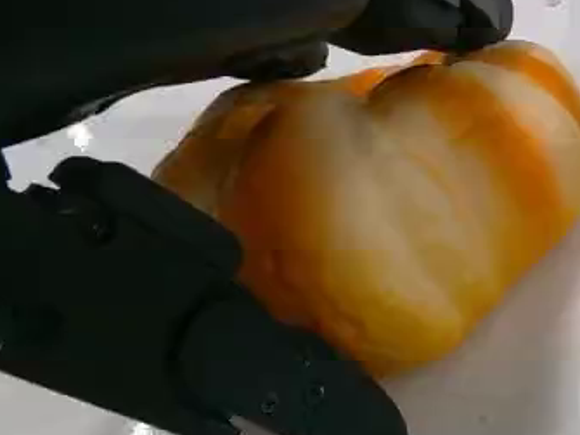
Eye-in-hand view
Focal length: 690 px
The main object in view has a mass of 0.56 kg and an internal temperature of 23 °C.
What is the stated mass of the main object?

The stated mass of the main object is 0.56 kg.

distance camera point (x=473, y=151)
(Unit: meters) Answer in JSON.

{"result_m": 0.133}

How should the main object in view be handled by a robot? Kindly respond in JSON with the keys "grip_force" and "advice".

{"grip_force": "gentle", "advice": "Close the fingers slowly around the sides and avoid squeezing, as the object may be soft and easily deformed."}

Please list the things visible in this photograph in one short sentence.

The photograph shows a golden-orange item resembling bread, black gripper fingers and a pale surface.

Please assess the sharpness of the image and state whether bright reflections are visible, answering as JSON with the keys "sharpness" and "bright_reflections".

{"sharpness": "somewhat blurry", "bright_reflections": true}

